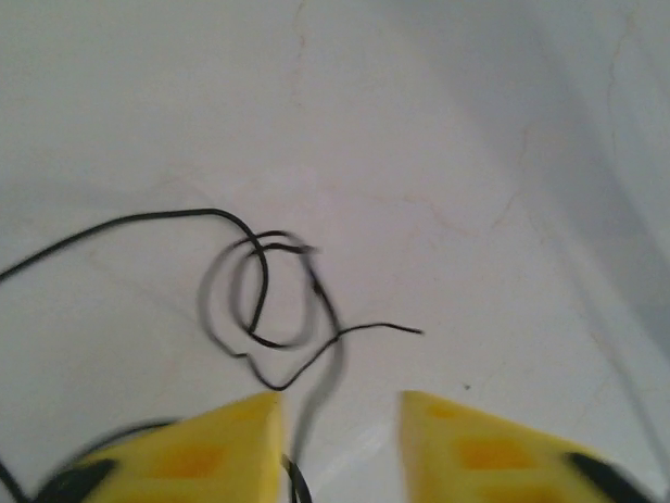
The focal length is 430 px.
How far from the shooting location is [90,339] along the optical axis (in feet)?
0.493

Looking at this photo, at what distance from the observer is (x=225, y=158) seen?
0.186m

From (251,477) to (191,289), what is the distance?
118mm

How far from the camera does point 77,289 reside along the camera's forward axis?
0.151 meters

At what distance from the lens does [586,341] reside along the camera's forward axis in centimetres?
27.6

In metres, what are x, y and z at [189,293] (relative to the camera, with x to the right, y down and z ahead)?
(-0.058, 0.017, 0.169)

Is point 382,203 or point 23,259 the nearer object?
point 23,259

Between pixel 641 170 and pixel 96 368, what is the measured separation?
40.7cm

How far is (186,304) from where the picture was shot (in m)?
0.167

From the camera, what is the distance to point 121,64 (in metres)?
0.173

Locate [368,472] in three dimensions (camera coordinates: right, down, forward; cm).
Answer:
(1.5, 9.8, 18.9)

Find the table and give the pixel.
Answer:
(475, 124)

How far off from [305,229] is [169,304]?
68mm

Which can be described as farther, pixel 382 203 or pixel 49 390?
pixel 382 203

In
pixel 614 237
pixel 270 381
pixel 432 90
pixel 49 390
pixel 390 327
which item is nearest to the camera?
pixel 49 390

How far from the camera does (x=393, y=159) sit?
23.0 centimetres

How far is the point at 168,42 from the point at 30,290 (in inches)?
4.55

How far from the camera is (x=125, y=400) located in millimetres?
152
